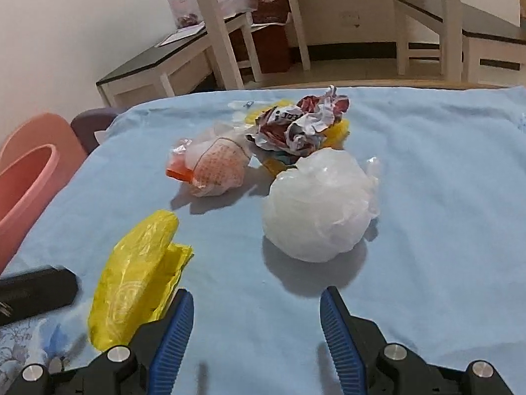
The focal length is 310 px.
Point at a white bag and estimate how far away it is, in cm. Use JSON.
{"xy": [320, 206], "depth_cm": 14.7}
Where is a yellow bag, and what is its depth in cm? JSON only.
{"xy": [140, 276], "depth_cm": 15.7}
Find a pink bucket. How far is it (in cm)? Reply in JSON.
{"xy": [21, 179], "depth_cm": 39.4}
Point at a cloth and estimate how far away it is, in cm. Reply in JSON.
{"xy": [486, 256], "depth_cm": 14.0}
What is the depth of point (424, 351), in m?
0.118
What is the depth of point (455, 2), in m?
0.455
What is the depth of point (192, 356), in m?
0.148
